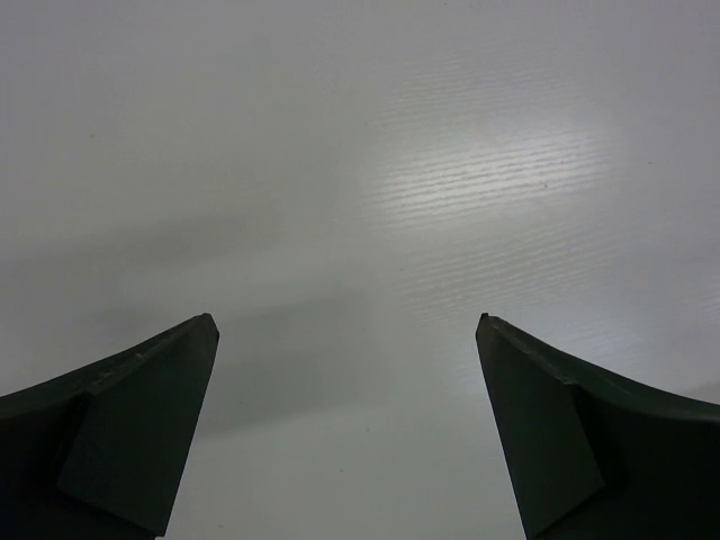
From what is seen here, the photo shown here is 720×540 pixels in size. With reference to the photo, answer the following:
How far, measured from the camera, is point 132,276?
261 mm

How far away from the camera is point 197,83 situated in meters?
0.251

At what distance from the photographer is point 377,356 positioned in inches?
11.03

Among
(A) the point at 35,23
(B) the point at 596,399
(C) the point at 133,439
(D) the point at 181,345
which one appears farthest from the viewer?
(A) the point at 35,23

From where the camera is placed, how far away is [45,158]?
0.249 meters

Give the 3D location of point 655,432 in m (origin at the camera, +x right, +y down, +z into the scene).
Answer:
(0.039, 0.022, 0.059)

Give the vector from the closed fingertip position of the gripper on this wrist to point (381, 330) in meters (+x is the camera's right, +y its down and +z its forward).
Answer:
(0.018, 0.019, 0.129)

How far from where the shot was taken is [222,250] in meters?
0.263

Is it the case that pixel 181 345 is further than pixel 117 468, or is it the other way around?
pixel 181 345

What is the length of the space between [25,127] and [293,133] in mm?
150

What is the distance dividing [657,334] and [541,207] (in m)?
0.122

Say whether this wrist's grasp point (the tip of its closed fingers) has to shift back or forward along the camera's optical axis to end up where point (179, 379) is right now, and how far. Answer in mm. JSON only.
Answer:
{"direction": "back", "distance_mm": 29}

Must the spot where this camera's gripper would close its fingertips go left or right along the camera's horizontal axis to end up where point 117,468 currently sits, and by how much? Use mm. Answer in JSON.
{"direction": "left", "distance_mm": 45}

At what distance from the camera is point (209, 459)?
278 millimetres

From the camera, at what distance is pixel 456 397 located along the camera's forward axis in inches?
11.36

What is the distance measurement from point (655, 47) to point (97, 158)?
0.345m

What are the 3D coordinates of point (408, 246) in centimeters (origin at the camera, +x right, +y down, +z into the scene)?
(2.8, -1.5, 27.4)

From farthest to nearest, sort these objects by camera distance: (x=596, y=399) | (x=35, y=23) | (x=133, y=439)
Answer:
1. (x=35, y=23)
2. (x=133, y=439)
3. (x=596, y=399)

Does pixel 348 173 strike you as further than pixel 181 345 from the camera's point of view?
Yes

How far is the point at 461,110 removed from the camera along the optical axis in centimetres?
26.7

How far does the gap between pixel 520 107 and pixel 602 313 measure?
0.475 feet

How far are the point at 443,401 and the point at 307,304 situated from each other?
109 millimetres

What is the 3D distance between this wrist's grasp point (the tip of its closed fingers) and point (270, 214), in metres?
0.135

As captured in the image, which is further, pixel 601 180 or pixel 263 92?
pixel 601 180

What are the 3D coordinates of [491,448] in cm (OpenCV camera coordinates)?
(8.5, 12.0, 29.5)

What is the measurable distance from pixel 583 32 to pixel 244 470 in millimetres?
347

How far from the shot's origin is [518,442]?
11.2 cm
